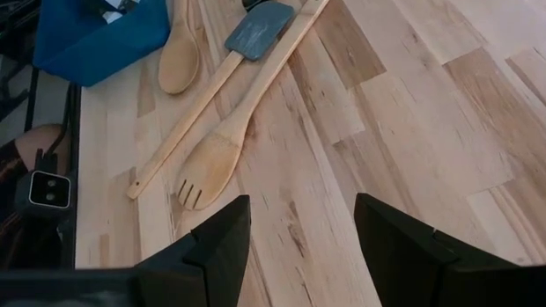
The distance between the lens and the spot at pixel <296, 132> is 29 centimetres.
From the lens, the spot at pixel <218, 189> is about 30 centimetres away.
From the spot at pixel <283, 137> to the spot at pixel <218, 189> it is 9 centimetres.
